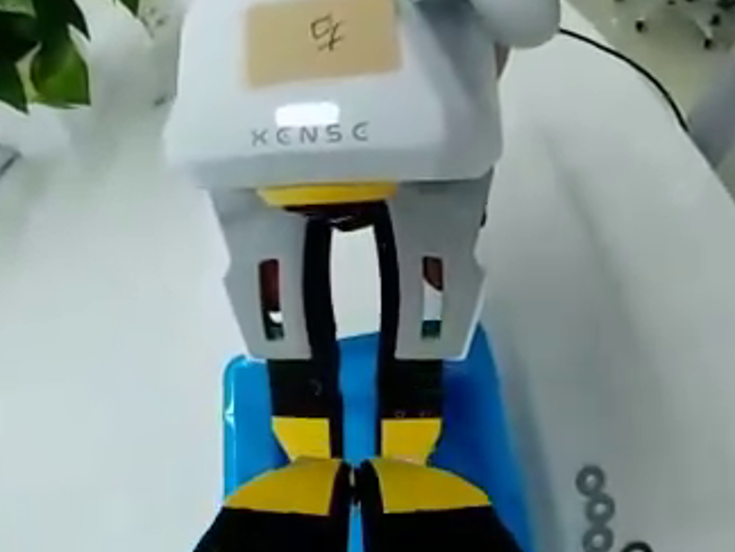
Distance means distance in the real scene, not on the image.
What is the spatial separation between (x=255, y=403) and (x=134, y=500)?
111mm

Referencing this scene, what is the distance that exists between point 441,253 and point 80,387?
0.901ft

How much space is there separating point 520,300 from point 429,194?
158 millimetres

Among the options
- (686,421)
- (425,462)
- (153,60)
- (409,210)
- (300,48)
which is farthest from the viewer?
(153,60)

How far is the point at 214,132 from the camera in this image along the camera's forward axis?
7.3 cm

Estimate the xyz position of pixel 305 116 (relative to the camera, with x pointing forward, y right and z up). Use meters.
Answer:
(0.070, -0.010, 0.024)

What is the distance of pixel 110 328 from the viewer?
30.8cm

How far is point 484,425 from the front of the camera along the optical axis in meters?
0.193

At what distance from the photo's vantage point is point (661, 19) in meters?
1.667

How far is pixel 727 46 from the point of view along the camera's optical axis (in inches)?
58.96

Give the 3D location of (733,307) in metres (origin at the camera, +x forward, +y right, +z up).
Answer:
(0.237, 0.231, -0.025)

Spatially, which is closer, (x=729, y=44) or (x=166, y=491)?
(x=166, y=491)

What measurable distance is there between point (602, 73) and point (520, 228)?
0.207 meters

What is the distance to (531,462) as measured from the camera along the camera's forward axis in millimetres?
220

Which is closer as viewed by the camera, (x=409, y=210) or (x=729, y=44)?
(x=409, y=210)

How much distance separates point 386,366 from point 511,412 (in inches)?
4.53

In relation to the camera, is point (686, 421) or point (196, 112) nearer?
point (196, 112)

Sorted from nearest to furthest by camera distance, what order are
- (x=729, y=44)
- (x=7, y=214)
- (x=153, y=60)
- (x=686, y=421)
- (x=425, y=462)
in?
(x=425, y=462), (x=686, y=421), (x=7, y=214), (x=153, y=60), (x=729, y=44)

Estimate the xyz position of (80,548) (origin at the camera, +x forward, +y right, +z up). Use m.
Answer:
(0.218, -0.171, -0.170)

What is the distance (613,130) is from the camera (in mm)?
335

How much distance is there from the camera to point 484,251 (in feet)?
0.966

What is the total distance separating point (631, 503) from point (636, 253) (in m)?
0.155

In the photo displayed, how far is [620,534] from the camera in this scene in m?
0.188
